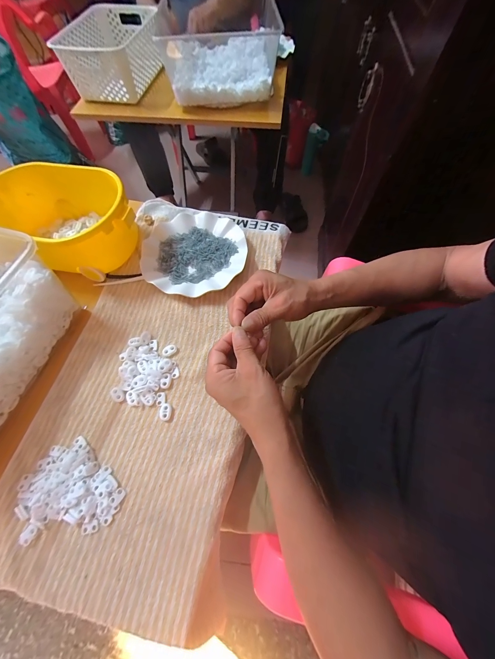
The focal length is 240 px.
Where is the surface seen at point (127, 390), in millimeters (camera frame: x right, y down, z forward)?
(-172, 88, 344)

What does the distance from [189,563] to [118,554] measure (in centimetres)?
8.1

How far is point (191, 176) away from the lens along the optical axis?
1279 mm

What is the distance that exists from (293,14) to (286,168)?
50.3cm

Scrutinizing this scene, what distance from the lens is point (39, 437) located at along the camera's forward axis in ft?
1.052

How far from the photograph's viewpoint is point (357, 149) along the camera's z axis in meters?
1.138

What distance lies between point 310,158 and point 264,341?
3.991 ft

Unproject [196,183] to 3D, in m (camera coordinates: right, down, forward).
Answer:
(-0.278, -0.790, 1.301)

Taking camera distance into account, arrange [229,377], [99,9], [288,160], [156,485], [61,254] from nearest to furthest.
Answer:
[229,377], [156,485], [61,254], [99,9], [288,160]

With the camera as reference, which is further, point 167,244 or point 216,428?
point 167,244

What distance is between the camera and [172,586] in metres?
0.260

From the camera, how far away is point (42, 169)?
40.4cm

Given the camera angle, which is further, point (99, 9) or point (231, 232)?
point (99, 9)

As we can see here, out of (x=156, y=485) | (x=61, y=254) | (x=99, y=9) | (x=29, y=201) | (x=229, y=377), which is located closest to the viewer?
(x=229, y=377)

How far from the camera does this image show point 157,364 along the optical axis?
0.352 meters

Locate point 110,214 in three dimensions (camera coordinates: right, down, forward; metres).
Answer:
(-0.203, -0.171, 0.356)

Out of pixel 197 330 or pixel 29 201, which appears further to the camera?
pixel 29 201

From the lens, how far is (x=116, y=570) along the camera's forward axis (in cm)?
26.7

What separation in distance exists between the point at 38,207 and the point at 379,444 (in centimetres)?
65.9

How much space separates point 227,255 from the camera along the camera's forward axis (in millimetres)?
432

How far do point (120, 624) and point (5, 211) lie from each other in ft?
2.048

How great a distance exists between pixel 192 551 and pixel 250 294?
30.6cm

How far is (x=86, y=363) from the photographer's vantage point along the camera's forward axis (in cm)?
35.9
